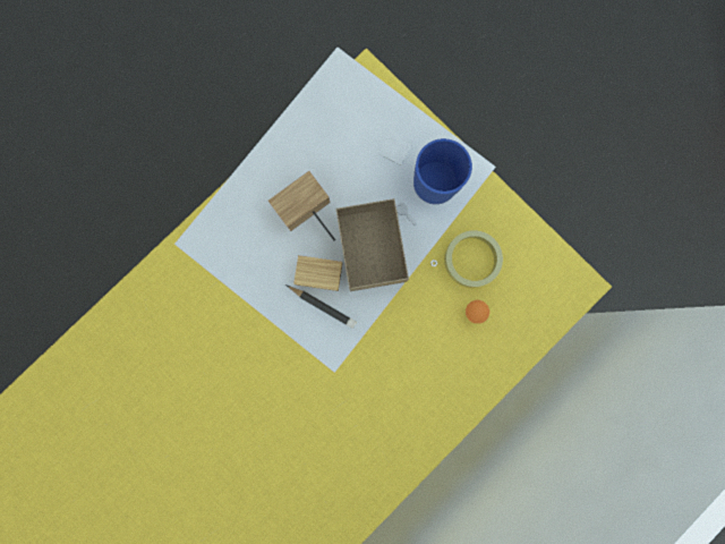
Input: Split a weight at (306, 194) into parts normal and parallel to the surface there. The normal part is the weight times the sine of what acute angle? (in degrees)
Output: 90
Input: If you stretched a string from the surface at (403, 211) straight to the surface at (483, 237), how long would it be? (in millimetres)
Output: 141
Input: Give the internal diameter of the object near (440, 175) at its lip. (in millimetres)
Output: 80
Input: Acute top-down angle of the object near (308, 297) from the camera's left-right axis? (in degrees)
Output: 30
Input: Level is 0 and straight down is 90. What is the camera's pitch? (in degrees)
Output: 85
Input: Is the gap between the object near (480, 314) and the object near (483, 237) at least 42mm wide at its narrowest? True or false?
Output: false
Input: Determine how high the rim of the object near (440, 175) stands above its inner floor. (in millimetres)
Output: 97
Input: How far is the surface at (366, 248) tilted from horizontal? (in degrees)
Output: 0
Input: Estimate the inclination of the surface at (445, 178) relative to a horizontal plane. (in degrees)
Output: 0
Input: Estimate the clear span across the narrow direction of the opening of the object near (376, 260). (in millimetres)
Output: 93
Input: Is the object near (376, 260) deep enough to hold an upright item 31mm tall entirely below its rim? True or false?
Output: true
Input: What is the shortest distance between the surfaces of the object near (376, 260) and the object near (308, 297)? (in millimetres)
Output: 38
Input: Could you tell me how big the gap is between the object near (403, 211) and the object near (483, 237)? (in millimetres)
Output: 64
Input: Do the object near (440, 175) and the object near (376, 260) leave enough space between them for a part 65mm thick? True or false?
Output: false
